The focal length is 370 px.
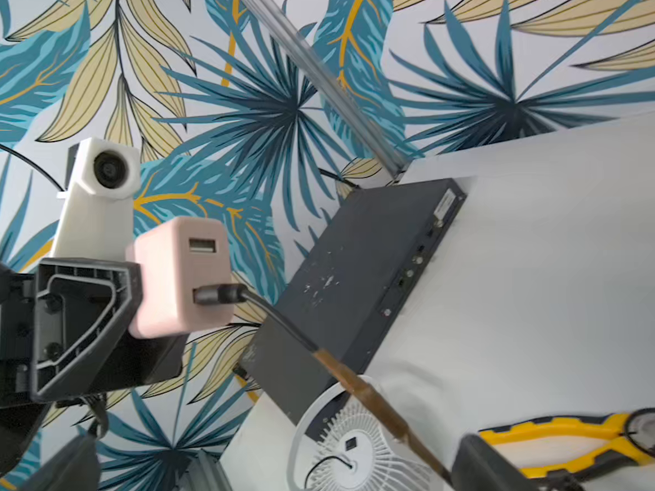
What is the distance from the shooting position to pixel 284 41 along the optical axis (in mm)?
773

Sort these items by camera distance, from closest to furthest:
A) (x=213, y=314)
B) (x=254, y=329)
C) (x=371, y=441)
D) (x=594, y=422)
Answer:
(x=213, y=314)
(x=594, y=422)
(x=371, y=441)
(x=254, y=329)

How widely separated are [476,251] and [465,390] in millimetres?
198

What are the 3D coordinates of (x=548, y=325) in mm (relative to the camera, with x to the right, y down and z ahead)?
(231, 80, 441)

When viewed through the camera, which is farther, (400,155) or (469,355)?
(400,155)

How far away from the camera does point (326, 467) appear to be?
424mm

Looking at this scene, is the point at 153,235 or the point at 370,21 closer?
the point at 153,235

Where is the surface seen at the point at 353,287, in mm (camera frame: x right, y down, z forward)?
(39, 66, 647)

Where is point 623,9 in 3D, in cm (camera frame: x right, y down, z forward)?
(33.4, -25.2, 47.9)

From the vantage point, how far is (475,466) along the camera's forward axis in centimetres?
9.3

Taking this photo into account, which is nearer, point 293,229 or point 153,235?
point 153,235

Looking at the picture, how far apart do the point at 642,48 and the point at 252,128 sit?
0.588 m

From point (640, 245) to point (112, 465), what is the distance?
0.844 meters

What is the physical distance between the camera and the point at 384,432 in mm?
392

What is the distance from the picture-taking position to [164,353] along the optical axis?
0.612 ft

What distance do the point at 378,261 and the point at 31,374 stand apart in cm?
52.7

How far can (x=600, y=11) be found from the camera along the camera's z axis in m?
0.491

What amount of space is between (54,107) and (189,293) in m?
0.643

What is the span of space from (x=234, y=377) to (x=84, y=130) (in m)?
0.528

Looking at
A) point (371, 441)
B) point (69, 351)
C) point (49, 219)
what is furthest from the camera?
point (49, 219)

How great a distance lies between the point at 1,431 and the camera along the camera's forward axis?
0.232 metres

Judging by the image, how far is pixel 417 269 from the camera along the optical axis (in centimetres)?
61.6

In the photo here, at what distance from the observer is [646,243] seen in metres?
0.431
